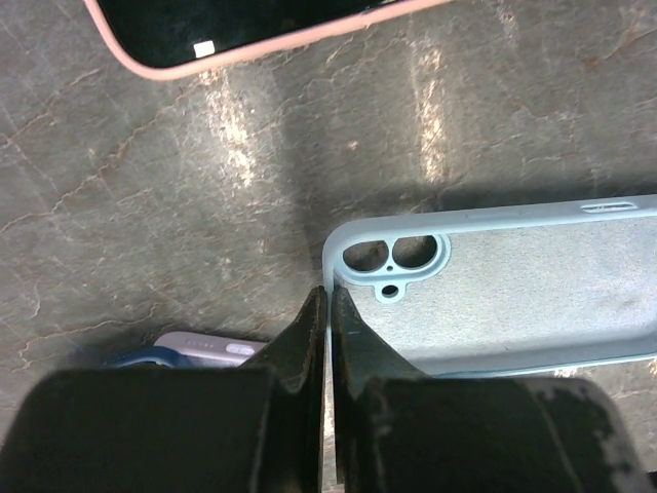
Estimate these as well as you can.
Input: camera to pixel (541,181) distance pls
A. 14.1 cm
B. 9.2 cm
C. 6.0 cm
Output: A.
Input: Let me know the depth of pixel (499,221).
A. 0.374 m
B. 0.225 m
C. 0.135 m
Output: C.
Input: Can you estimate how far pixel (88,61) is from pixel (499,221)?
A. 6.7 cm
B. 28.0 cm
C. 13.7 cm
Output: C.
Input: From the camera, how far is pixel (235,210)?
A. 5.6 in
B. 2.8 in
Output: A.
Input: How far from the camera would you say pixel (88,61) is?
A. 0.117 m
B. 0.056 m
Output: A.
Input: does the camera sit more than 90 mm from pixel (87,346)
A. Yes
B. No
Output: A.
